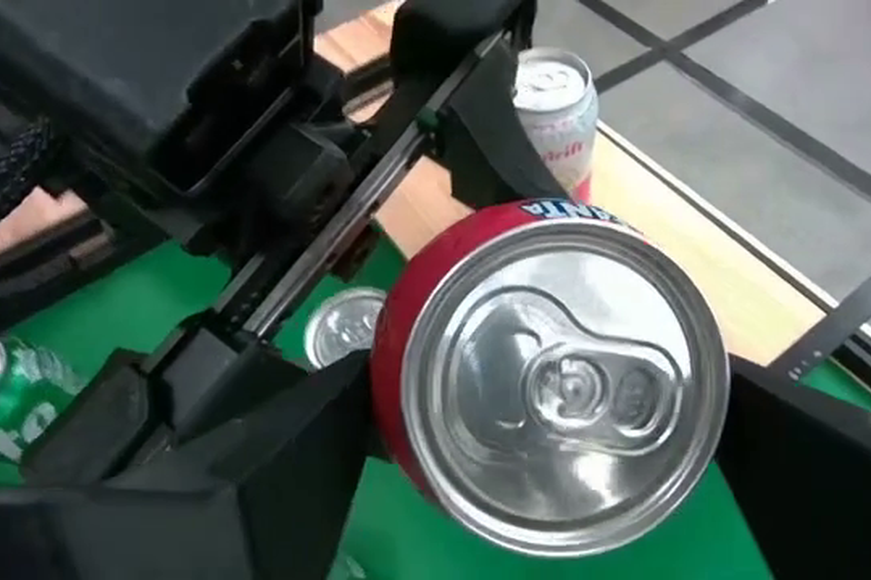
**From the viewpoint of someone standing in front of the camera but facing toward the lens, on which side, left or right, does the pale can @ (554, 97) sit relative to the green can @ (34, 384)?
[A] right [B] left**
[B]

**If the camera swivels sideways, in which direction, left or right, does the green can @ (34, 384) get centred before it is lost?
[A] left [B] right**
[A]

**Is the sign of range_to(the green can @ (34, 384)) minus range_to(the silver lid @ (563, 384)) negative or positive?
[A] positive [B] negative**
[A]

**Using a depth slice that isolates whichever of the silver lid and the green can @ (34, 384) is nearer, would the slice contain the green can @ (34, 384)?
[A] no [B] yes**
[A]

